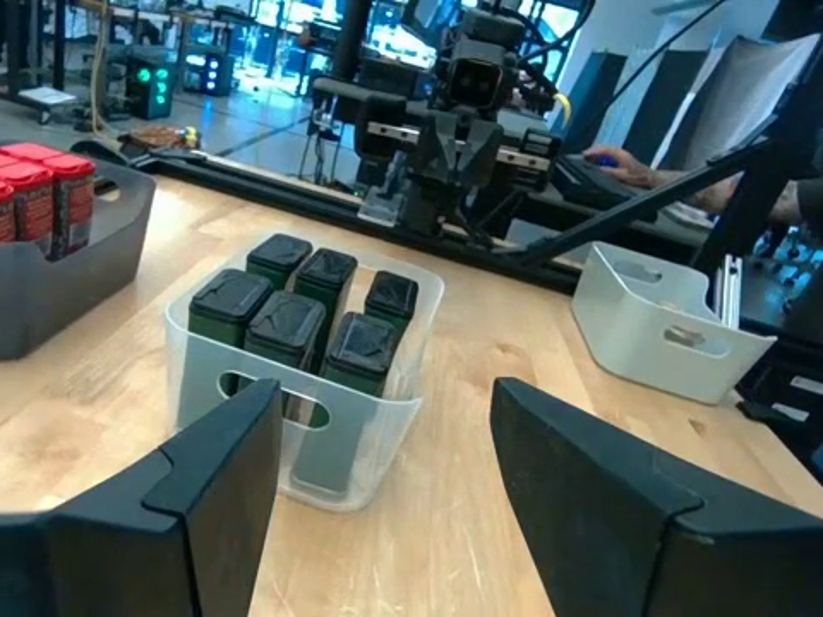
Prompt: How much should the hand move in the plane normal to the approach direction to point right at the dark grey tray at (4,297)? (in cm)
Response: left by 19.9; down by 4.4

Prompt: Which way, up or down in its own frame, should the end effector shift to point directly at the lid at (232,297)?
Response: down

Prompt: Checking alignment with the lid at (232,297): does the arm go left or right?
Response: left

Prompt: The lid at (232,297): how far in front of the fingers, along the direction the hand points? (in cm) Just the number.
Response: 18.6

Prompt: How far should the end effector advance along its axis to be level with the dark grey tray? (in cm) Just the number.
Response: 20.5

